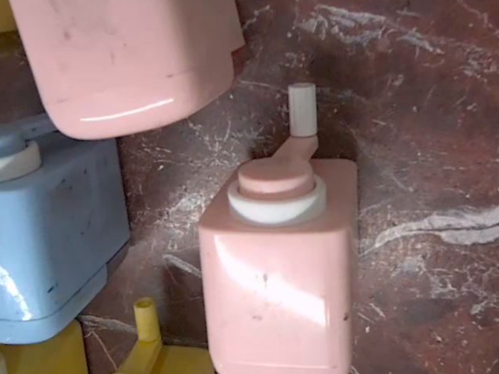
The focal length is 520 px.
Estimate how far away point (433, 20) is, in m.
0.215
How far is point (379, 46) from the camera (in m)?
0.222
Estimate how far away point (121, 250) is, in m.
0.257
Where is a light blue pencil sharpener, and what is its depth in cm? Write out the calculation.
Position in the image: (19, 200)
Opposite edges: (2, 125), (37, 342)
Span in the image = √((37 - 2)² + (342 - 125)²) = 220 px
True span ≈ 7.9 cm
Distance = focal length · true span / span in the image = 520 · 7.9 / 220 = 18.7 cm
